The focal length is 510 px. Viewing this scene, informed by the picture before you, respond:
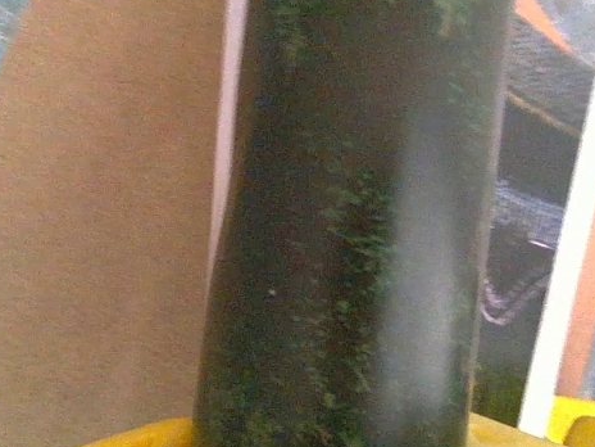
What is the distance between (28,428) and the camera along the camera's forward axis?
10.8 centimetres

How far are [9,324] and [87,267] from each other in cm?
1.9

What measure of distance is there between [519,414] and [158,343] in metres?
0.190

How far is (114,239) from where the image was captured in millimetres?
117

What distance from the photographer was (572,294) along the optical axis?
261 millimetres

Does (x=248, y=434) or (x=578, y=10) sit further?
(x=578, y=10)

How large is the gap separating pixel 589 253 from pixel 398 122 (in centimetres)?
26.0

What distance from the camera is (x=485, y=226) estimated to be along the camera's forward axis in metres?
0.065

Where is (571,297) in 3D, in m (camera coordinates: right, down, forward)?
(0.145, 0.039, 0.260)

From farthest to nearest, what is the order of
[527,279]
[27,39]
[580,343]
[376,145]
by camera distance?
[580,343], [527,279], [27,39], [376,145]

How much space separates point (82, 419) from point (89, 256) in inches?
1.48

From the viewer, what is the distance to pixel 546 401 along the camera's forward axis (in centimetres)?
24.7

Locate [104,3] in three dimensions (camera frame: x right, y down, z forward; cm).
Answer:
(-4.3, -4.9, 11.4)

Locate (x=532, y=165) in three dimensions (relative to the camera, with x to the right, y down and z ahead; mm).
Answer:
(106, -26, 226)

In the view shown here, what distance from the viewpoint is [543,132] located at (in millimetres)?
230

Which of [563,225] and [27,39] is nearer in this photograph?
[27,39]

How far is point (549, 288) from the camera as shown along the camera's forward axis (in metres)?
0.244

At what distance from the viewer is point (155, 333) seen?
124 mm

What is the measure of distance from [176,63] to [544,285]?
20.2cm

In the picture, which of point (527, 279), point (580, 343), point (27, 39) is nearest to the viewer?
point (27, 39)

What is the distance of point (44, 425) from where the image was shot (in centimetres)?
10.9

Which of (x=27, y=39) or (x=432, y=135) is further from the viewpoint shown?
(x=27, y=39)

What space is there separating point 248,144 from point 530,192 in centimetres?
19.7
